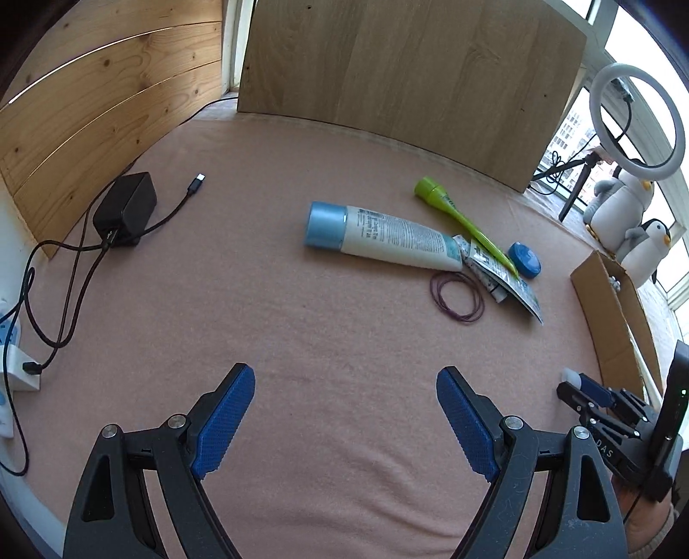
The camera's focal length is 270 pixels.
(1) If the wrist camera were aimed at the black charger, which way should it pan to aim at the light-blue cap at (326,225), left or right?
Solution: Right
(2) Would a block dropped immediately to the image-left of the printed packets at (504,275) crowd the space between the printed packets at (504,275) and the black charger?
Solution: Yes
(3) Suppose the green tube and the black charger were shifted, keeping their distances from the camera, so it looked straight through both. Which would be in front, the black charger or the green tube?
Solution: The black charger
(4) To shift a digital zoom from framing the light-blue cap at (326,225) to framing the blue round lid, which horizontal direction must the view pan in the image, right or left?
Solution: Right
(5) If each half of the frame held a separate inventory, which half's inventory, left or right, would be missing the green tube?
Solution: Left
